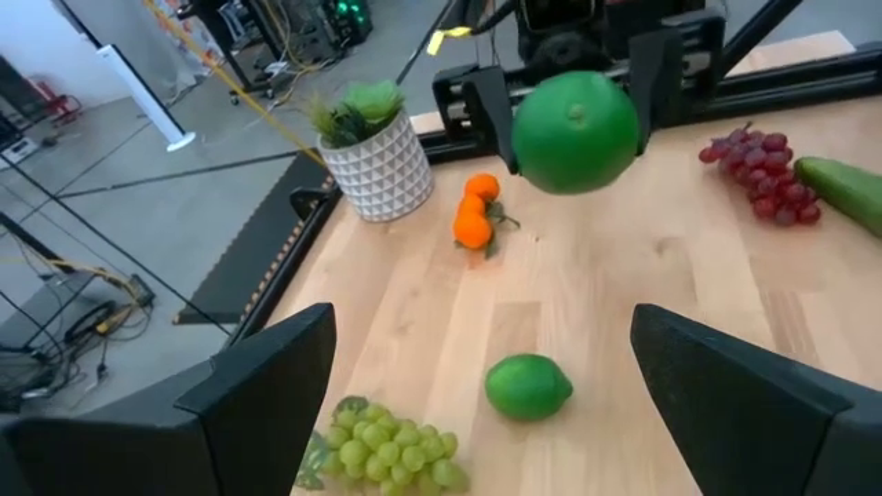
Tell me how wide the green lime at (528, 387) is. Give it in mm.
Maybe 68 millimetres.
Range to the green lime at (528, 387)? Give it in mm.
I'd say 350 millimetres.
